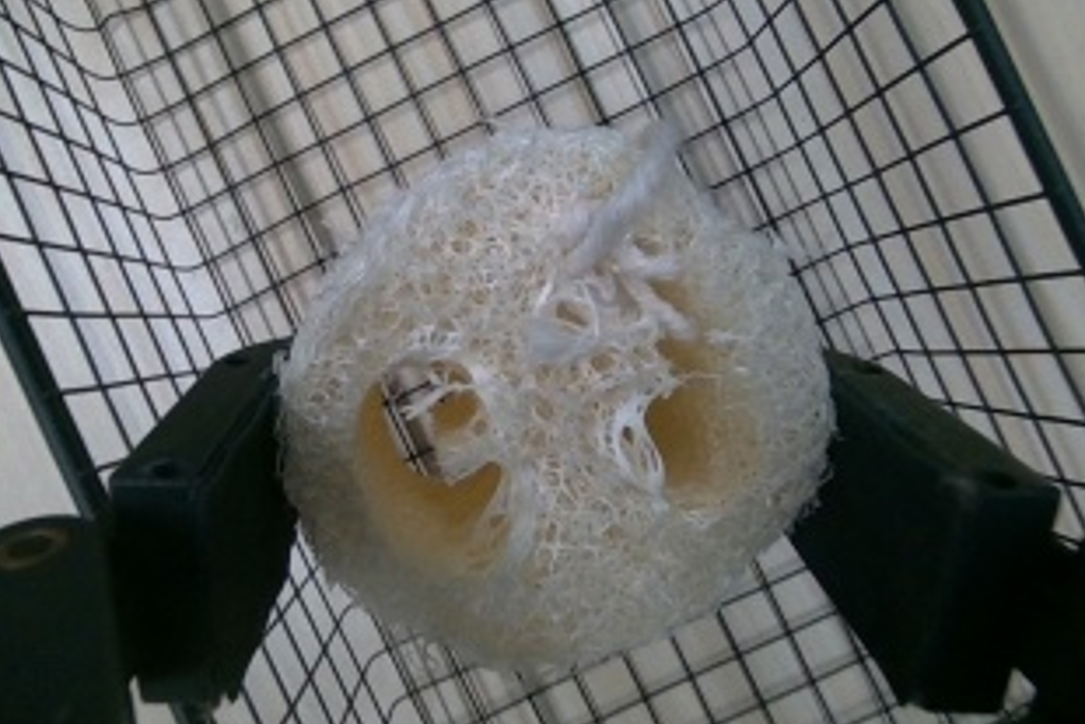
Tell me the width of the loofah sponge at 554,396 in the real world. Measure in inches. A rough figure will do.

Roughly 2 inches.

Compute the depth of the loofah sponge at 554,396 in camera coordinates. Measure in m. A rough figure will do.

Maybe 0.07 meters.

